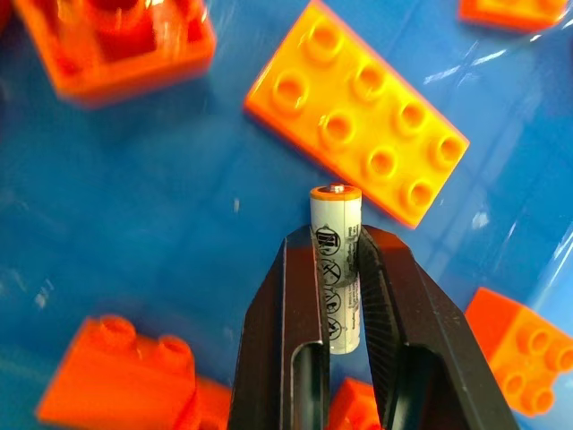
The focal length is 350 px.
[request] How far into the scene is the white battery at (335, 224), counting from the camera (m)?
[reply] 0.091m
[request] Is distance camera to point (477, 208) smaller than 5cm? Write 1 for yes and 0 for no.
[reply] 0
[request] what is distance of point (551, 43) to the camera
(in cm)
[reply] 12.7cm
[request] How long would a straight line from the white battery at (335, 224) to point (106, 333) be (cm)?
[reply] 6.3cm
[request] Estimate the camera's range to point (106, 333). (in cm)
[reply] 8.7cm
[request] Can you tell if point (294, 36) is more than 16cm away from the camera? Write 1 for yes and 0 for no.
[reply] 0
